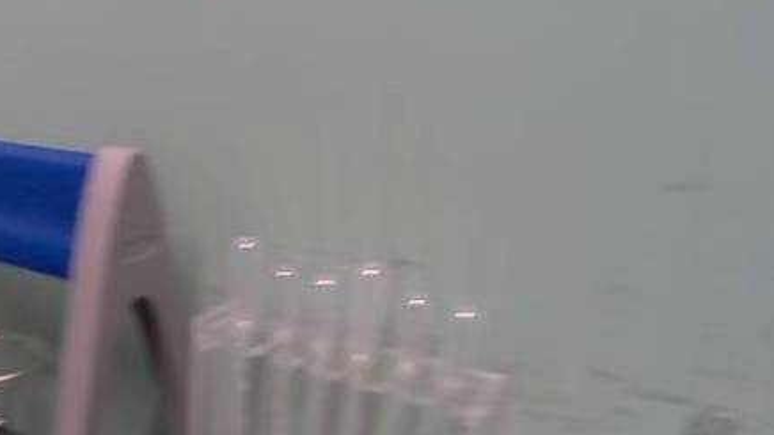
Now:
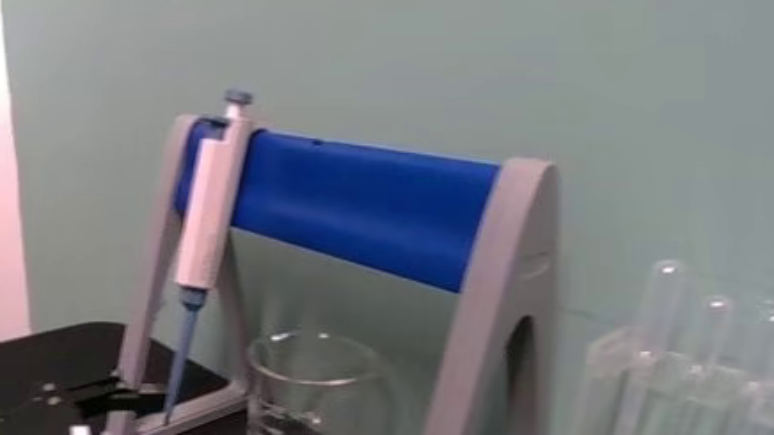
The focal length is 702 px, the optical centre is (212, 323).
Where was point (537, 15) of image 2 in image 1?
[142, 11]
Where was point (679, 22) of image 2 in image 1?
[247, 21]
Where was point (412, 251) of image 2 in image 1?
[31, 242]
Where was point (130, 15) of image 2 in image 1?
out of view
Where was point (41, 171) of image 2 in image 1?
out of view
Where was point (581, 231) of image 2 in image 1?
[202, 214]
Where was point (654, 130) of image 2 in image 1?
[243, 119]
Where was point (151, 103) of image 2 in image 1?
out of view
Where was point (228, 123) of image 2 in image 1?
out of view
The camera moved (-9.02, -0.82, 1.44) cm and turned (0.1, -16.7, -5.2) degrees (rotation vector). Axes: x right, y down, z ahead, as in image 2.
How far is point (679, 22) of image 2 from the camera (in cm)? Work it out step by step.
Match in image 1: (247, 21)
Lens distortion: small
Without the rotation = (247, 21) rotated by (-0.1, 16.7, 5.2) degrees = (491, 17)
Disparity in x = 491 - 679 = -188 px
Pixels from centre = 491 - 212 = 279 px
Depth = (focal length * move right - pixels from centre * move ahead) / disparity = (702 * (-9.02) - 279 * 1.44) / (-188) = (-6332.04 - 401.76) / (-188) = -6733.8 / (-188) = 35.8 cm
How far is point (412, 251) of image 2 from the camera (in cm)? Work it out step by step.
Match in image 1: (31, 242)
Lens distortion: small
Without the rotation = (31, 242) rotated by (-0.1, 16.7, 5.2) degrees = (247, 239)
Disparity in x = 247 - 412 = -165 px
Pixels from centre = 247 - 212 = 35 px
Depth = (focal length * move right - pixels from centre * move ahead) / disparity = (702 * (-9.02) - 35 * 1.44) / (-165) = (-6332.04 - 50.4) / (-165) = -6382.44 / (-165) = 38.7 cm
